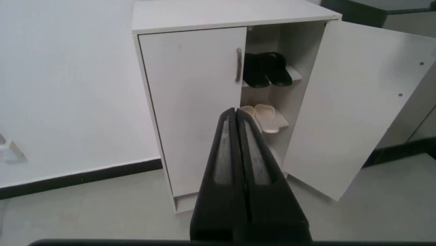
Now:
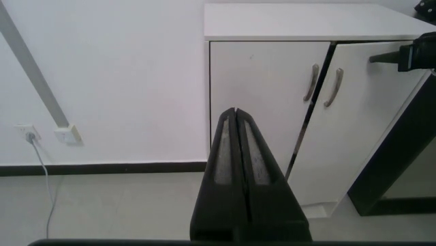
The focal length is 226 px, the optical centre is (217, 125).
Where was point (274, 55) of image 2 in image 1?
[200, 43]
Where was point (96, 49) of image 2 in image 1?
[25, 56]
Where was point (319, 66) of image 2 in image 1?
[241, 49]
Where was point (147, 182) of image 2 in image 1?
[107, 188]
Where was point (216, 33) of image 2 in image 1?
[142, 27]
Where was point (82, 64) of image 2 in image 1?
[11, 73]
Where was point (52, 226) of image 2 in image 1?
out of view
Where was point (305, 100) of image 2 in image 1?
[237, 81]
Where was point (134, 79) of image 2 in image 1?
[74, 84]
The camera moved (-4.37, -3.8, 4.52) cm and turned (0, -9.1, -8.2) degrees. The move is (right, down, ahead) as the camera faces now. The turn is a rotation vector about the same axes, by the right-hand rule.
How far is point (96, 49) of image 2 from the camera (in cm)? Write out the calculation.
Match in image 1: (25, 56)
Lens distortion: small
With the camera's turn undone = (25, 56) rotated by (0, 9.1, 8.2) degrees = (90, 42)
Shift in y = 42 - 49 = -7 px, too small to triangulate
Depth by eye ~ 66.3 cm
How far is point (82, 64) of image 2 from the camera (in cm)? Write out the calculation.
Match in image 1: (11, 73)
Lens distortion: small
With the camera's turn undone = (11, 73) rotated by (0, 9.1, 8.2) degrees = (77, 56)
Shift in y = 56 - 64 = -8 px, too small to triangulate
Depth by eye ~ 69.1 cm
